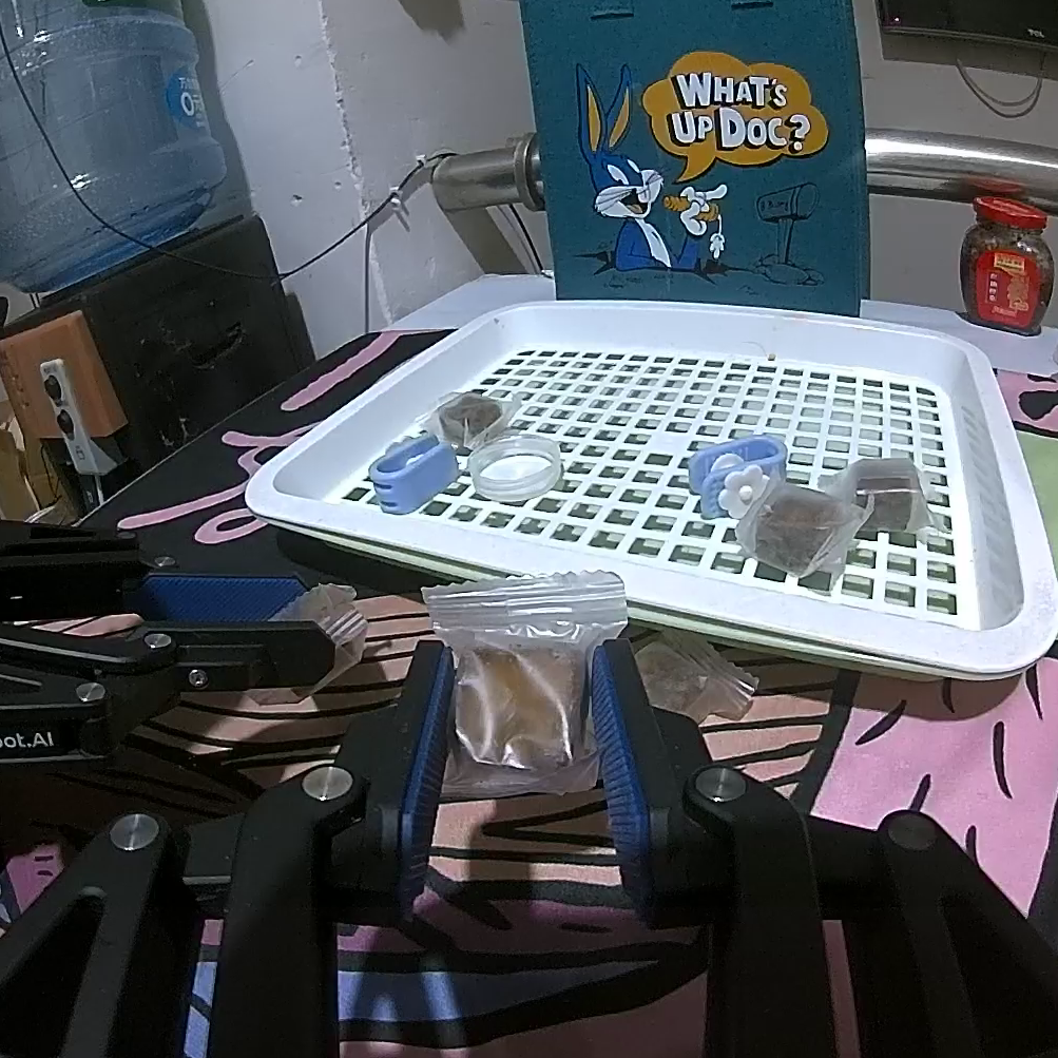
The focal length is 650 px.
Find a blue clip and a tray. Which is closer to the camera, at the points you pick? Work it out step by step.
Blue clip: at (421, 467), depth ≈ 27.6 cm
Tray: at (627, 382), depth ≈ 35.7 cm
Depths: 27.6 < 35.7
Answer: blue clip
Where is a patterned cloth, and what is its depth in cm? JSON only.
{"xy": [544, 1015], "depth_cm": 11.3}
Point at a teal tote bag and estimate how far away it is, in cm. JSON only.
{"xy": [697, 92], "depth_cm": 40.7}
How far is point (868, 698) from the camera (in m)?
0.171
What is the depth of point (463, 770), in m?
0.129
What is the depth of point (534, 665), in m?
0.133
